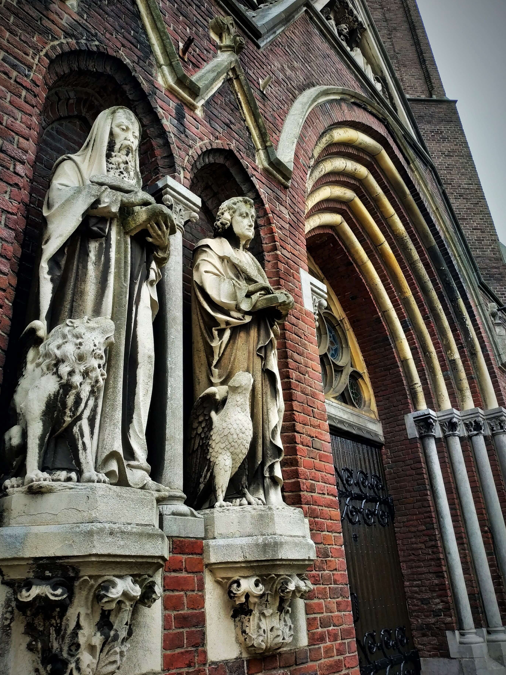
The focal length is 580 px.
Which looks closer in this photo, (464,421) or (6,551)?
(6,551)

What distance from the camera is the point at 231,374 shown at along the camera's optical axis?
3.50 metres

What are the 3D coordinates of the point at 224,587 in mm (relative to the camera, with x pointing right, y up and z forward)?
(-150, -1332, 3074)

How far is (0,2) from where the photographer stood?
3.14 metres

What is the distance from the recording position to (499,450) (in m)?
8.30

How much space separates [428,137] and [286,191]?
1076 cm

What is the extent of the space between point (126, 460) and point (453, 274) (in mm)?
7526

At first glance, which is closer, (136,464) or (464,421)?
(136,464)

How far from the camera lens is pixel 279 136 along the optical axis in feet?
18.3

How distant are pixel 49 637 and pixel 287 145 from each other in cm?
455

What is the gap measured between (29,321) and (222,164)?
2603mm

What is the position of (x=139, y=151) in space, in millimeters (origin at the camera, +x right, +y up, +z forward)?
(-799, 1306, 4047)

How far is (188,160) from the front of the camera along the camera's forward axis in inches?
162

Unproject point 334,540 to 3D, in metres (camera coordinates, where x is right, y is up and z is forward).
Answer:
(0.59, -1.47, 4.18)

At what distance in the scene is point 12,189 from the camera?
111 inches

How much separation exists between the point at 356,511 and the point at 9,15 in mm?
5722

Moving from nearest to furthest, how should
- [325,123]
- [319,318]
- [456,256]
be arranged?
[325,123] → [319,318] → [456,256]

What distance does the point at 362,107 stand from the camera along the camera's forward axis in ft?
24.6

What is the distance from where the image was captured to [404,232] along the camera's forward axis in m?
8.52

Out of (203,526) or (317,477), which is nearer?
(203,526)

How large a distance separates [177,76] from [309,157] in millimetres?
2065

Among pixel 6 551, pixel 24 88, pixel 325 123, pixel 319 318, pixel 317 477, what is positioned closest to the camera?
pixel 6 551

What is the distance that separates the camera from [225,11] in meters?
5.55
